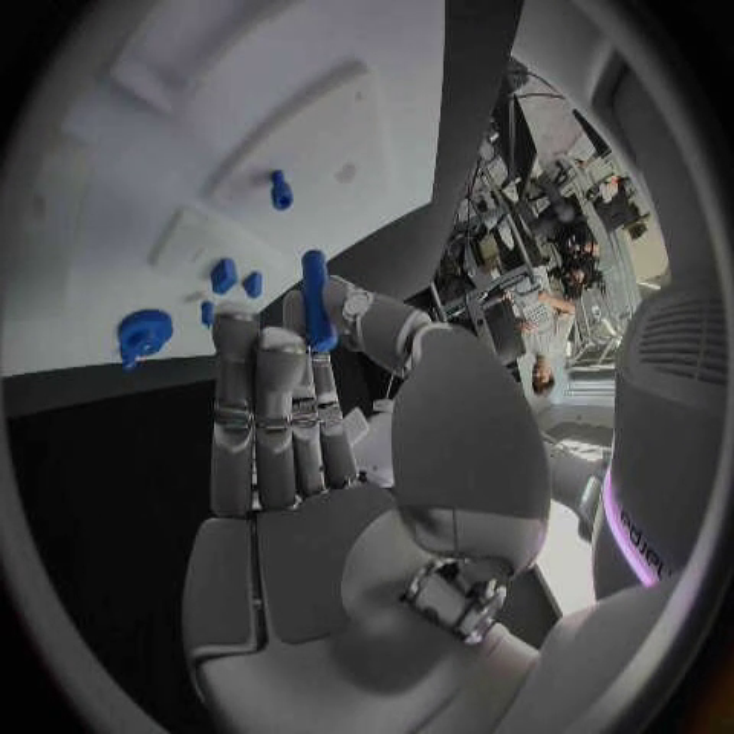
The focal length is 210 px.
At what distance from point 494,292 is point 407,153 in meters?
1.34

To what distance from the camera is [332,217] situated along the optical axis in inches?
6.83

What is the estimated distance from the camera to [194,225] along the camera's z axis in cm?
10.2

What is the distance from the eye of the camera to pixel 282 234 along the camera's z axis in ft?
0.53

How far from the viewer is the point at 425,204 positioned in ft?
0.70

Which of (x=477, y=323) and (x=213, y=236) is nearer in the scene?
(x=213, y=236)

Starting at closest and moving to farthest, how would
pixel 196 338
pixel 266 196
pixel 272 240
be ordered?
pixel 266 196
pixel 272 240
pixel 196 338

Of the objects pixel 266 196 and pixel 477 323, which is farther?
pixel 477 323

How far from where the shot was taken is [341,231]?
20.1 centimetres

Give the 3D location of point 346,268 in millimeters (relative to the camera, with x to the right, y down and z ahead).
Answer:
(-23, -116, 292)

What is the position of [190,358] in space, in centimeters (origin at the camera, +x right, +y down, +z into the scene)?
(-29.7, -1.0, 28.3)

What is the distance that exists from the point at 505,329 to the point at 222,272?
57.76 inches

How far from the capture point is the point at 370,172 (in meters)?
0.14

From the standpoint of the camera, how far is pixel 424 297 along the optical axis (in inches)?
49.32

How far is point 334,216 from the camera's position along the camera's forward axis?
6.78 inches

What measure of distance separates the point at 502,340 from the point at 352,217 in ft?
4.42

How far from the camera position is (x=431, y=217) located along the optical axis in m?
0.25

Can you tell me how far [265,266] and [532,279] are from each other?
4.495 ft

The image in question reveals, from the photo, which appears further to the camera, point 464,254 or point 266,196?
point 464,254

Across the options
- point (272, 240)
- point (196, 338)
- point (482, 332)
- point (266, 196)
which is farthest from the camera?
point (482, 332)

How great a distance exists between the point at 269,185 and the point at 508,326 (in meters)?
1.46

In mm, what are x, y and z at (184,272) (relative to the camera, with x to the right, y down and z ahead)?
(-152, -64, 130)
